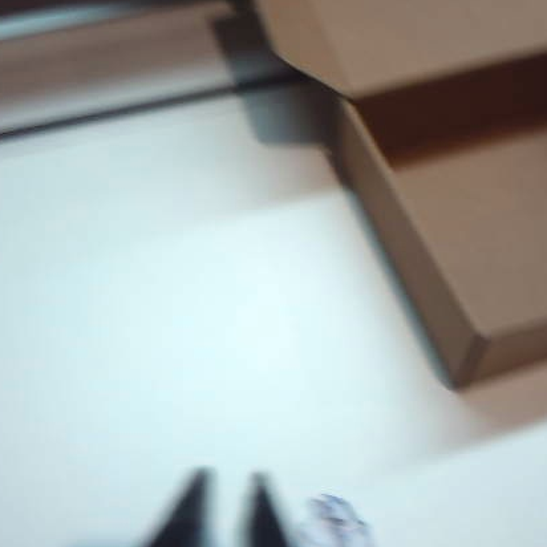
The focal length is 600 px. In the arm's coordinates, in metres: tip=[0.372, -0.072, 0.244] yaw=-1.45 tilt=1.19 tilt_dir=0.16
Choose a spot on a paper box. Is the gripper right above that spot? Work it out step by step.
Paper box: pixel (522, 156)
Going straight down, the gripper lands: below the image
Gap right in the image ≈ 0.156 m
Gap up in the image ≈ 0.297 m
Image right, in the arm's axes = (cos(yaw), sin(yaw)) = (cos(-1.45), sin(-1.45)) = (0.121, -0.993)
Image up, in the arm's axes = (-sin(yaw), cos(yaw)) = (0.993, 0.121)
Move = gap right * image right + gap up * image up = 0.156 * (0.121, -0.993) + 0.297 * (0.993, 0.121) = (0.314, -0.119) m
New position = tip + move = (0.372, -0.072) + (0.314, -0.119) = (0.686, -0.191) m
Length of the move = sqrt(0.314^2 + (-0.119)^2) = 0.336 m
Lined up (within 0.02 m)? 0.336 >= 0.02, so no
